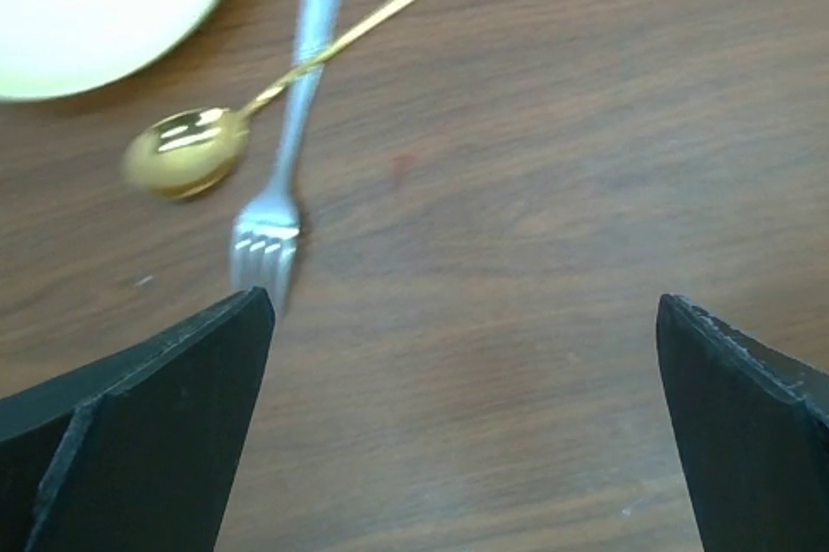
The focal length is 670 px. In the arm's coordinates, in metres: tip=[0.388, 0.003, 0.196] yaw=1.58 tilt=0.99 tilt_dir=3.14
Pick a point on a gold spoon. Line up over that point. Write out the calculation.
Gold spoon: at (188, 151)
Spot straight below the gripper: (471, 302)
Error right in the picture ~ -0.130 m
Error up in the picture ~ 0.068 m
Picture right, in the arm's axes = (cos(yaw), sin(yaw)) = (cos(1.58), sin(1.58)) = (-0.009, 1.000)
Picture up, in the arm's axes = (-sin(yaw), cos(yaw)) = (-1.000, -0.009)
Move = error right * picture right + error up * picture up = -0.130 * (-0.009, 1.000) + 0.068 * (-1.000, -0.009) = (-0.067, -0.131) m
Target = tip + move = (0.388, 0.003) + (-0.067, -0.131) = (0.321, -0.128) m
Distance to move = sqrt((-0.067)**2 + (-0.131)**2) = 0.147 m
Already lined up (within 0.02 m)? 0.147 >= 0.02, so no
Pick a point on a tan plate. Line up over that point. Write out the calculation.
Tan plate: at (64, 9)
Spot straight below the gripper: (471, 302)
Error right in the picture ~ -0.205 m
Error up in the picture ~ 0.144 m
Picture right, in the arm's axes = (cos(yaw), sin(yaw)) = (cos(1.58), sin(1.58)) = (-0.009, 1.000)
Picture up, in the arm's axes = (-sin(yaw), cos(yaw)) = (-1.000, -0.009)
Move = error right * picture right + error up * picture up = -0.205 * (-0.009, 1.000) + 0.144 * (-1.000, -0.009) = (-0.142, -0.206) m
Target = tip + move = (0.388, 0.003) + (-0.142, -0.206) = (0.246, -0.203) m
Distance to move = sqrt((-0.142)**2 + (-0.206)**2) = 0.250 m
Already lined up (within 0.02 m)? 0.250 >= 0.02, so no
